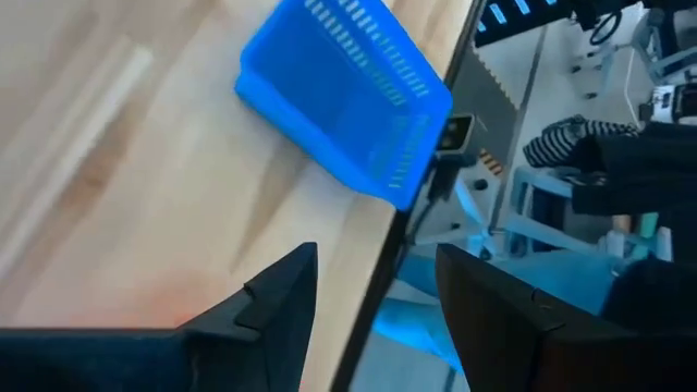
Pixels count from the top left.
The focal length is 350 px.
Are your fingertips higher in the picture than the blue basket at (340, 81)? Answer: no
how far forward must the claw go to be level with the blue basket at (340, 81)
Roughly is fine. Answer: 21 cm
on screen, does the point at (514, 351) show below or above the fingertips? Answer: below
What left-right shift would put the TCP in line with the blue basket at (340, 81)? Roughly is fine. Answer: 2 cm to the left
